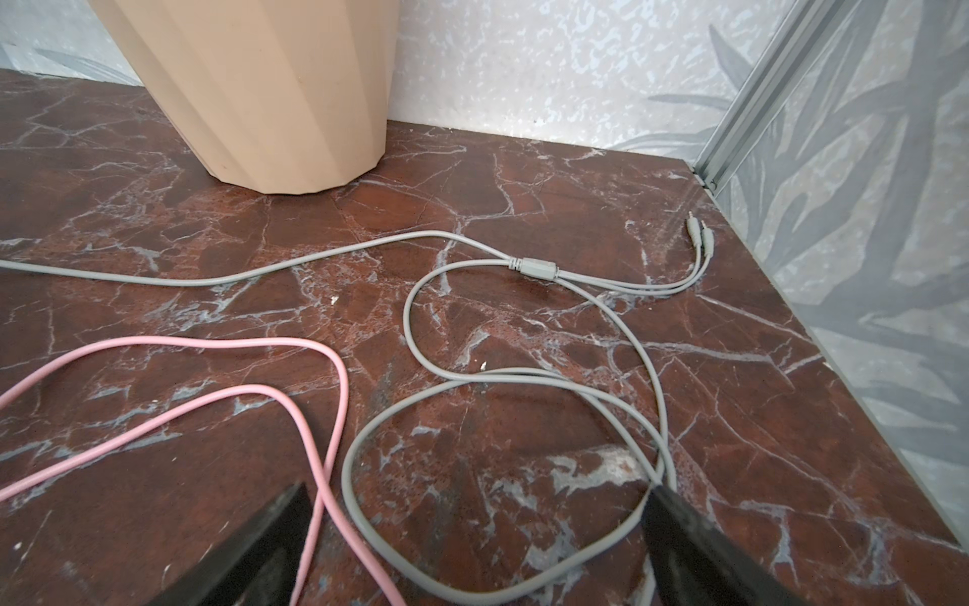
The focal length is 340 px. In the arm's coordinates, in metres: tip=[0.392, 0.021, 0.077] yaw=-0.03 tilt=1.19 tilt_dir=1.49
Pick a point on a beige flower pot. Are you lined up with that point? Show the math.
Beige flower pot: at (273, 105)
Where the gripper would land, going straight down: (450, 546)
Offset right in the picture ≈ -0.120 m
Offset up in the picture ≈ 0.202 m
Picture right, in the arm's axes = (cos(yaw), sin(yaw)) = (cos(-0.03), sin(-0.03)) = (1.000, -0.030)
Picture up, in the arm's axes = (-sin(yaw), cos(yaw)) = (0.030, 1.000)
Move = offset right * picture right + offset up * picture up = -0.120 * (1.000, -0.030) + 0.202 * (0.030, 1.000) = (-0.114, 0.206) m
Goal = tip + move = (0.392, 0.021) + (-0.114, 0.206) = (0.278, 0.227) m
Length of the move = sqrt((-0.114)^2 + 0.206^2) = 0.235 m
Lined up (within 0.02 m)? 0.235 >= 0.02, so no
